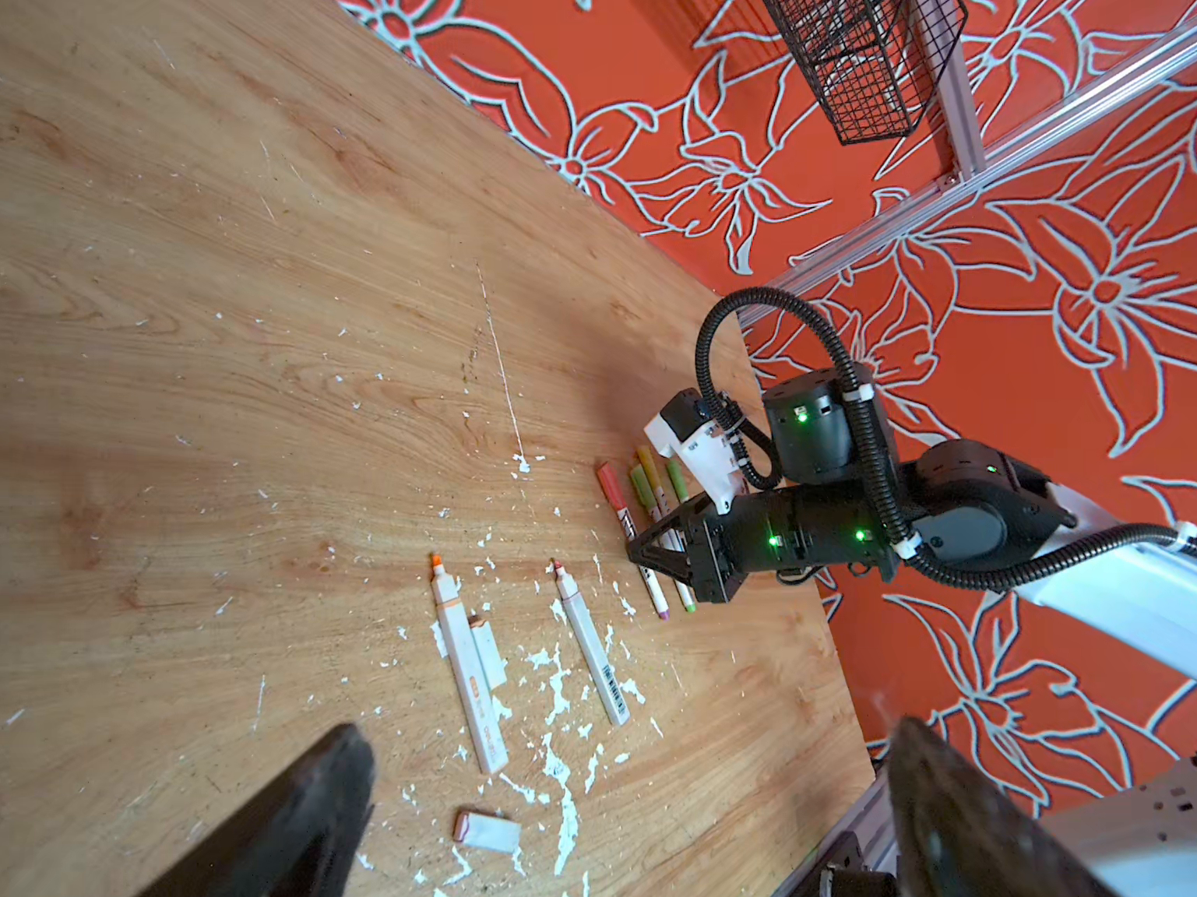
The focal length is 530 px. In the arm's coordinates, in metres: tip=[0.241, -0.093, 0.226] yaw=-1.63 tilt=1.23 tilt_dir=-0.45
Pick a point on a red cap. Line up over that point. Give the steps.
Red cap: at (604, 469)
Where the gripper would land: (227, 800)
Gap right in the image ≈ 0.214 m
Gap up in the image ≈ 0.245 m
Image right, in the arm's axes = (cos(yaw), sin(yaw)) = (cos(-1.63), sin(-1.63)) = (-0.059, -0.998)
Image up, in the arm's axes = (-sin(yaw), cos(yaw)) = (0.998, -0.059)
Move = gap right · image right + gap up · image up = 0.214 · (-0.059, -0.998) + 0.245 · (0.998, -0.059) = (0.232, -0.228) m
Goal = tip + move = (0.241, -0.093) + (0.232, -0.228) = (0.473, -0.321) m
Length of the move = √(0.232² + (-0.228)²) = 0.325 m
Lined up to begin with (within 0.02 m)? 0.325 ≥ 0.02, so no
